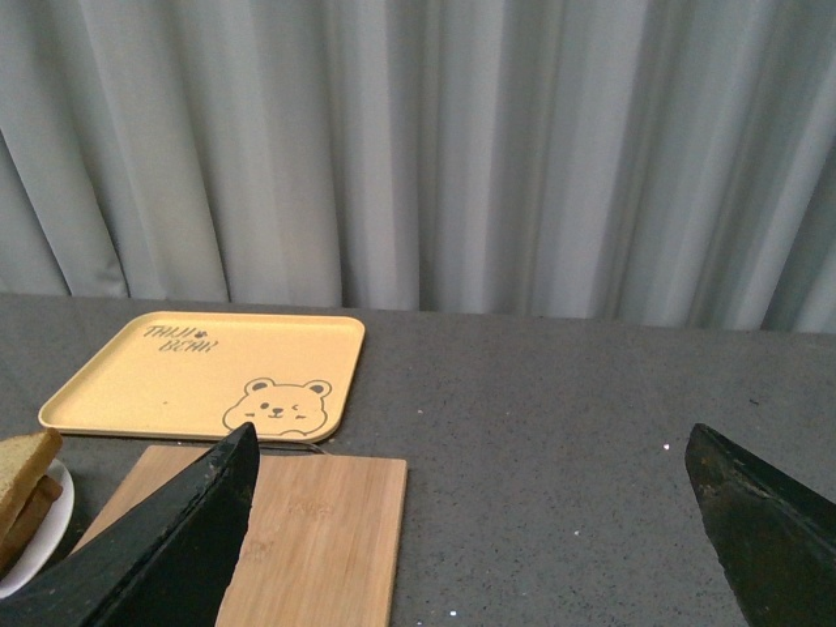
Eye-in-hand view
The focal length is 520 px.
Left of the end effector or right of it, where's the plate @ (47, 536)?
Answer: left
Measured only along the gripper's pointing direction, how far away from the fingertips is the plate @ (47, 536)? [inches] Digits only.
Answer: 6.9
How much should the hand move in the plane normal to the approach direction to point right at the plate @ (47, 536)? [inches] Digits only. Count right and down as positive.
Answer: (-11.3, 10.4)
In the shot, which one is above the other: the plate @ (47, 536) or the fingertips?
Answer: the fingertips
